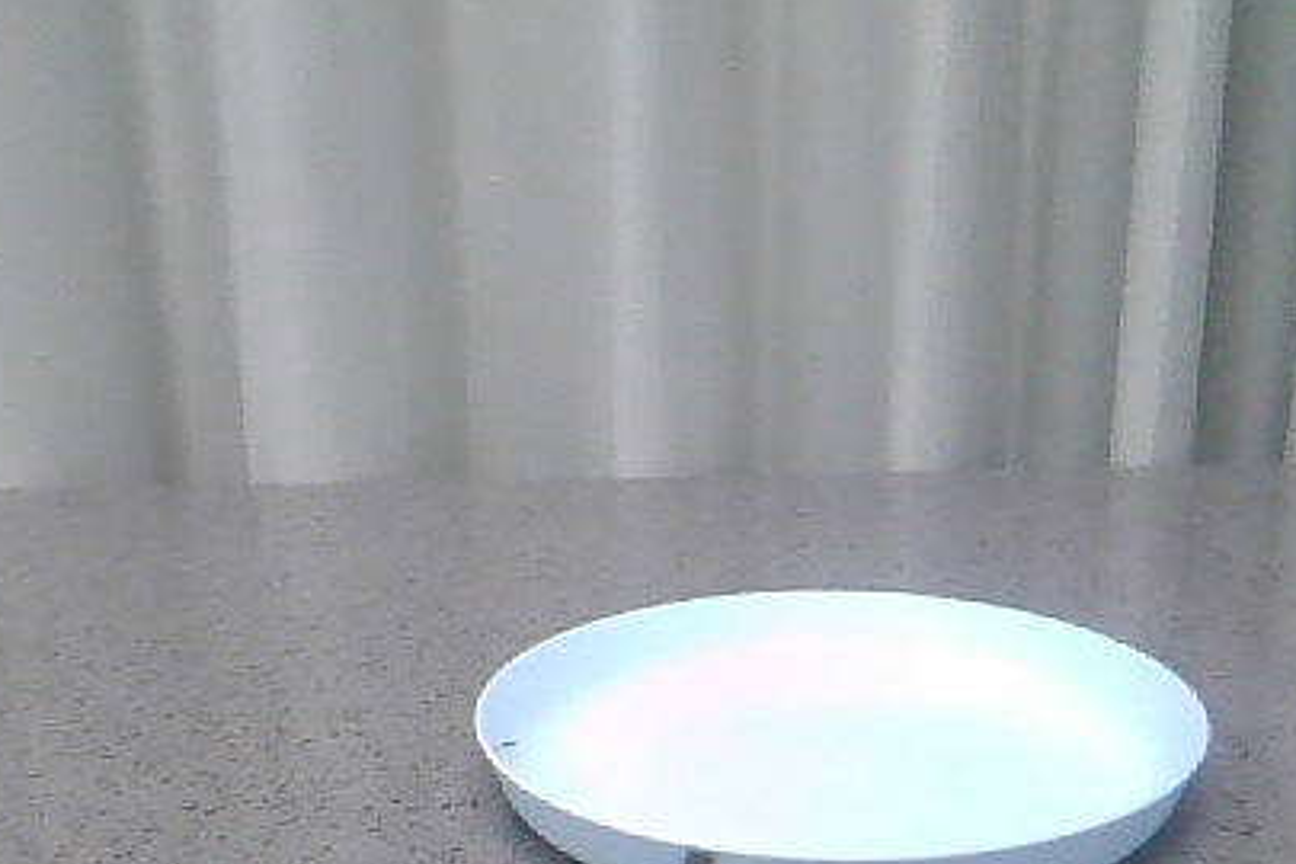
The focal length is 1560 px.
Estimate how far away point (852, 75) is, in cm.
69.5
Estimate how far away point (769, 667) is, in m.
0.475
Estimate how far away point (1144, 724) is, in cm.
41.0
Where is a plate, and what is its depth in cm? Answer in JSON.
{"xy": [846, 747], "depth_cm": 42.7}
